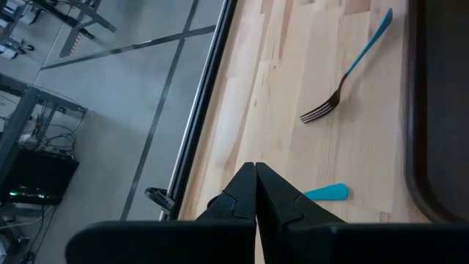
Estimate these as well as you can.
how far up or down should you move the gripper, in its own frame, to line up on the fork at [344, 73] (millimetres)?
19 up
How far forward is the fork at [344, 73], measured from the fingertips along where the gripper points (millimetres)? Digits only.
267
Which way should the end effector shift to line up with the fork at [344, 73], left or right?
right
